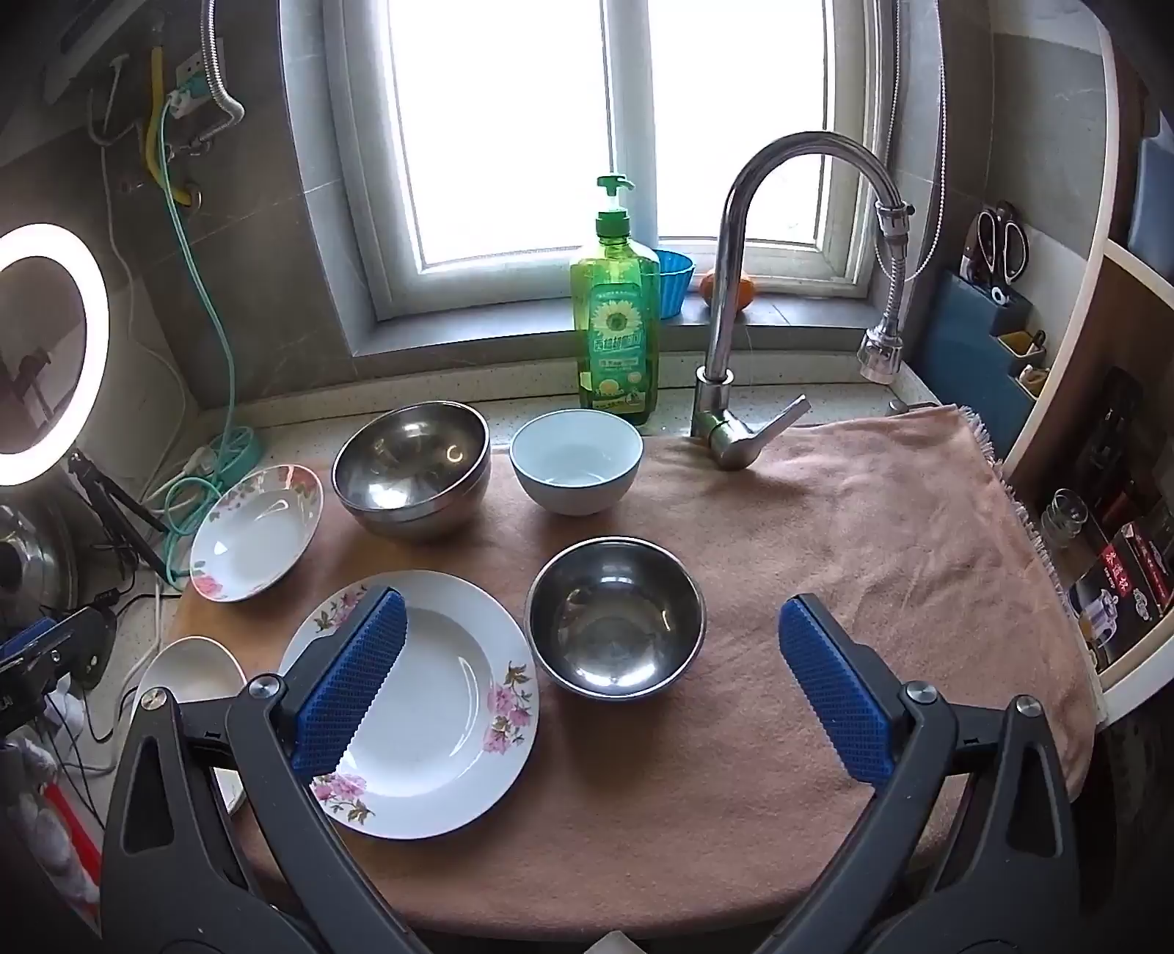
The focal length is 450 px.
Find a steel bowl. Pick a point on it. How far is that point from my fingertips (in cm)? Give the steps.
Where the fingertips would meet: pixel (592, 588), depth: about 12.9 cm
Steel bowl: pixel (613, 610), depth: about 29.8 cm
Ahead = object depth - fingertip depth = 29.8 - 12.9 = 16.9 cm
Right of the fingertips: about 1.6 cm
Down from the fingertips: about 6.4 cm
Straight-line distance = sqrt(ahead^2 + right^2 + down^2) = sqrt(16.9^2 + 1.6^2 + 6.4^2) = 18.1 cm
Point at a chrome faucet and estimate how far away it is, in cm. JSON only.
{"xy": [735, 445], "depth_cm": 39.2}
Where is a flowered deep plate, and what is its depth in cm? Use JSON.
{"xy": [442, 743], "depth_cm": 24.0}
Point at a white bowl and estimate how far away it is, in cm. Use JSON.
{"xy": [577, 461], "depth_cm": 40.1}
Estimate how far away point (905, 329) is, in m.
0.526
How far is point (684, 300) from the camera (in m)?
0.585
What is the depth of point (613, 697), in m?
0.225
